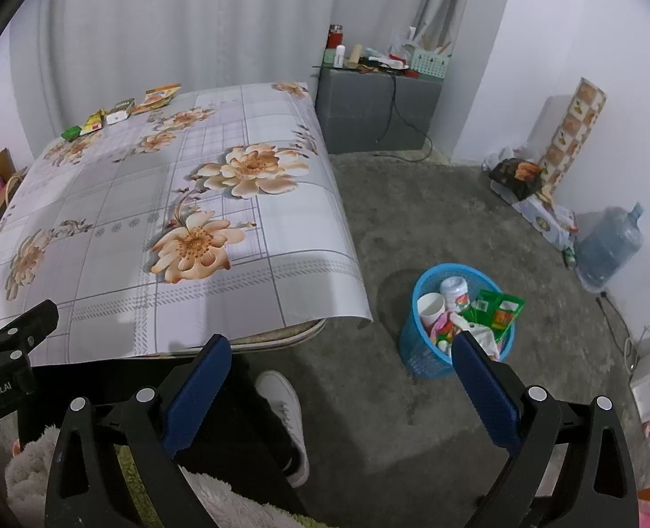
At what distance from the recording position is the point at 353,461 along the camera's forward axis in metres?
0.50

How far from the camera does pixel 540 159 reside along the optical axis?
3.498 ft

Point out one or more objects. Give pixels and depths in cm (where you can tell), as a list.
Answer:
- white box (120,111)
- grey cabinet (370,111): 105.6 cm
- orange packet (156,96): 44.0 cm
- green packet (70,132)
- blue mesh bin (428,356)
- yellow wrapper (93,123)

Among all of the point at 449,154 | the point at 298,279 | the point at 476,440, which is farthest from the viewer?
the point at 449,154

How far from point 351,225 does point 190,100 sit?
64.5 cm

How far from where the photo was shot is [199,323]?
0.593 feet

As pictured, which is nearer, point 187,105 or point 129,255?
point 129,255

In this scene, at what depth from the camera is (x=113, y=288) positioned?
188 mm

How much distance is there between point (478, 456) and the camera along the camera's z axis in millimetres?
488

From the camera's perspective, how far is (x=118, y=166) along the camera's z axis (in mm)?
300

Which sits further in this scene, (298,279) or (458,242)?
(458,242)

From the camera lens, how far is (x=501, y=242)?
0.96 metres

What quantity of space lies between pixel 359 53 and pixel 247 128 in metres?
0.99

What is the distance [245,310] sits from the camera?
191 mm

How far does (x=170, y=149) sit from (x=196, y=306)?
26.6cm

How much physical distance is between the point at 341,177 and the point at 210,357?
1.09 m

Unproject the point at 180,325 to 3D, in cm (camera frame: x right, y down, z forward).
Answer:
(-10.7, 4.5, 17.8)

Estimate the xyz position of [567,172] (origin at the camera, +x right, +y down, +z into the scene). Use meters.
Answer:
(1.264, -0.488, 0.959)
